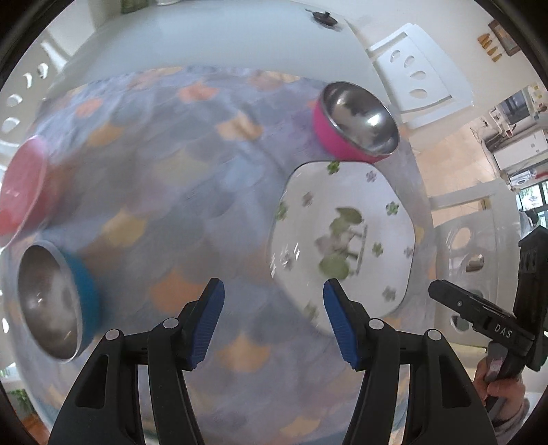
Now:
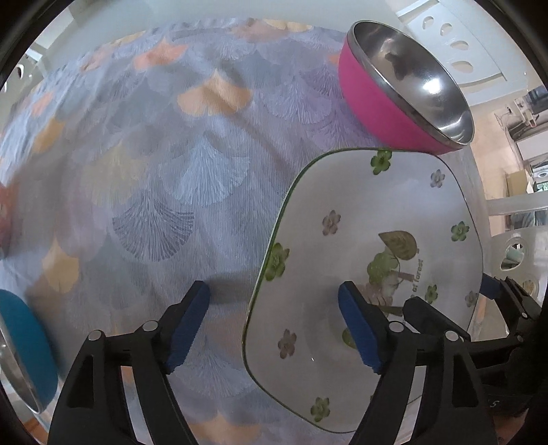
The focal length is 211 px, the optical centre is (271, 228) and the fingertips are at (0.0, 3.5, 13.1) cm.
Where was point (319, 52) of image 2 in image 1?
[302, 99]
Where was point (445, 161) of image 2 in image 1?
[378, 166]
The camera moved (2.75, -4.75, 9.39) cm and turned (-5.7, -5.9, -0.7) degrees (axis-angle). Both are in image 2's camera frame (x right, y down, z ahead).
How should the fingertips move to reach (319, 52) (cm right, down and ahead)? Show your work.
Same point in image 1: (302, 99)
Lens distortion: too large to triangulate
Depth ≈ 13.6 cm
Right of the camera ≈ 4.3 cm
Down from the camera ≈ -15.8 cm
Offset = (right, down, depth) − fingertips = (4.3, -15.8, 13.6) − (0.0, 3.5, 13.1) = (4.3, -19.3, 0.5) cm
Between the fingers? no
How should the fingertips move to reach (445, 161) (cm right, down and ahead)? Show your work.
Same point in image 1: (378, 166)
Lens distortion: too large to triangulate
Depth ≈ 14.1 cm
Right of the camera ≈ 16.4 cm
Down from the camera ≈ -6.4 cm
Offset = (right, down, depth) − fingertips = (16.4, -6.4, 14.1) − (0.0, 3.5, 13.1) = (16.4, -9.9, 1.0) cm
Between the fingers? no
